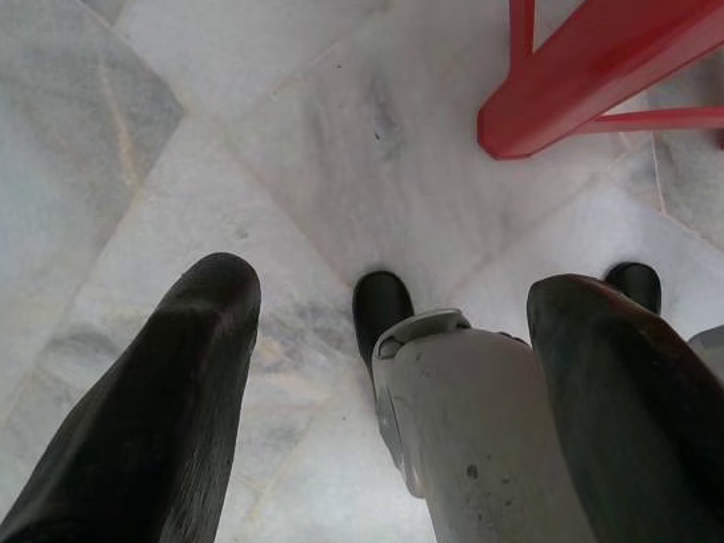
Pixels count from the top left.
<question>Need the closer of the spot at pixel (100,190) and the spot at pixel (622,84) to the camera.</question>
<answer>The spot at pixel (622,84)</answer>
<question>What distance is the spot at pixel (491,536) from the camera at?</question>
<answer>About 0.122 m</answer>
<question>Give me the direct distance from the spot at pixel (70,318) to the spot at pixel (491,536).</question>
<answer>About 0.650 m</answer>
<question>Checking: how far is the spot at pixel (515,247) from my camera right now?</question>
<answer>About 0.645 m</answer>
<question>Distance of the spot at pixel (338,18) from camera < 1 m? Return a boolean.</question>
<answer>True</answer>
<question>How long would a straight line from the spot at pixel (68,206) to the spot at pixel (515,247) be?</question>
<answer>About 0.535 m</answer>
